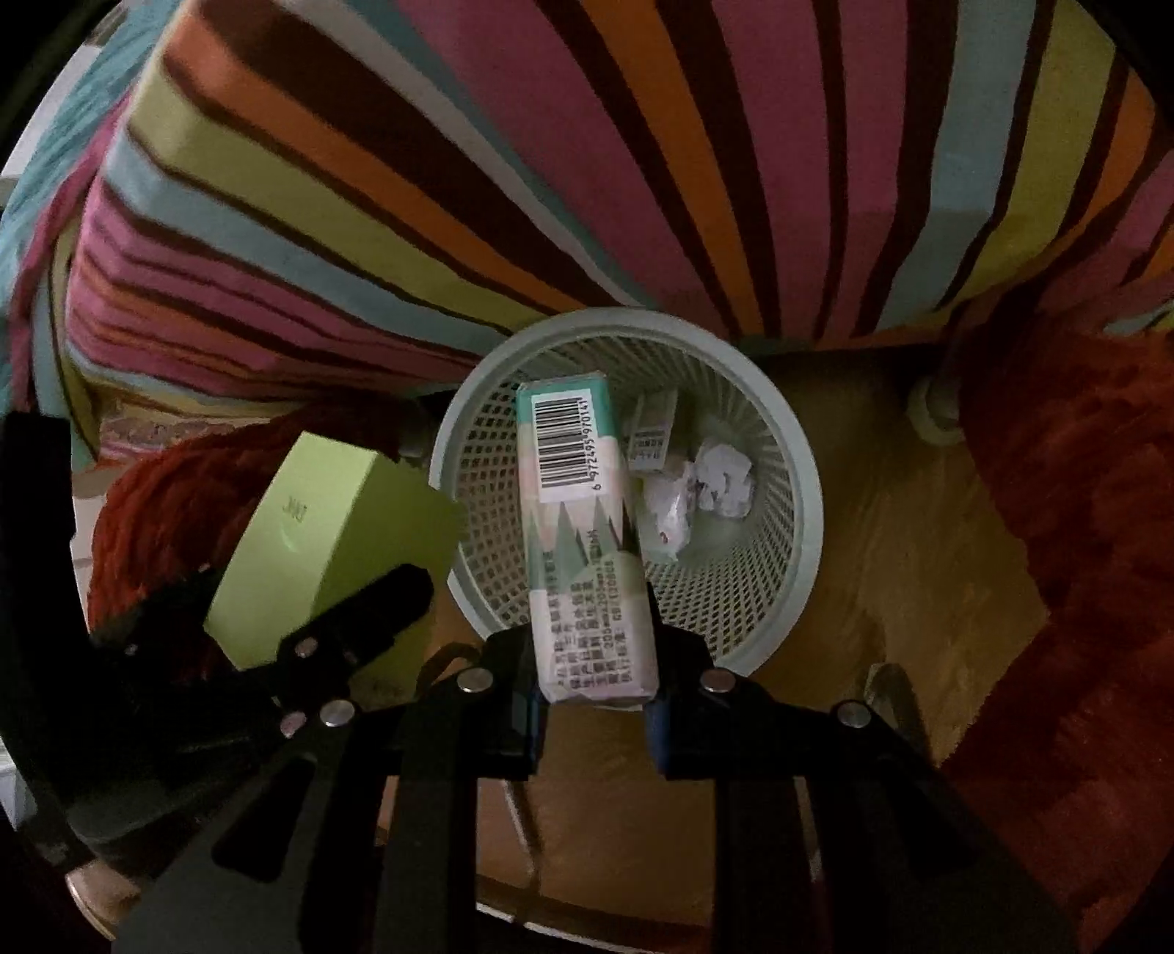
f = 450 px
What's the actual width across the small carton at (588, 594)? Roughly is fine.

22 mm

How far would I have to move to get from the small carton at (588, 594) to the striped cloth at (328, 194) in a straight line? Roughly is fine.

156 mm

